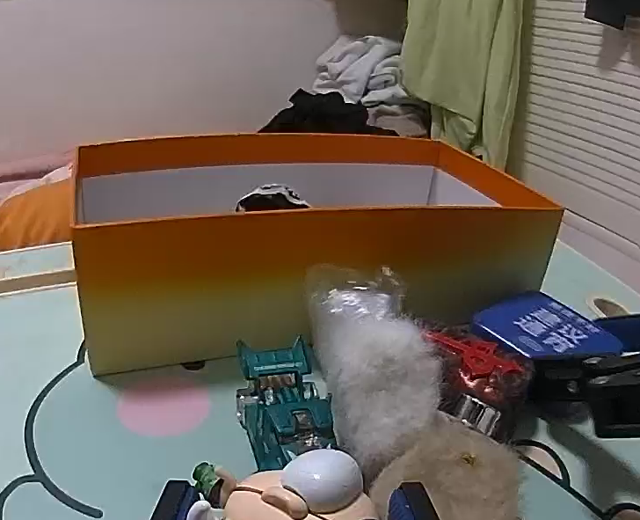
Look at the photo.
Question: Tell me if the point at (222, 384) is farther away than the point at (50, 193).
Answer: no

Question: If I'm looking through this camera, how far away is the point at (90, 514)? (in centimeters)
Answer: about 14.5 centimetres

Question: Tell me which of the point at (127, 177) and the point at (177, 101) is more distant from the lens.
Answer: the point at (177, 101)

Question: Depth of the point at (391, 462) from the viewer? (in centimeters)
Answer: about 15.5 centimetres

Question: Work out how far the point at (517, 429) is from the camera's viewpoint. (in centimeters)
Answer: about 20.5 centimetres

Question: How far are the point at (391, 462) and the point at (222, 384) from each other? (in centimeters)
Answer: about 8.5 centimetres

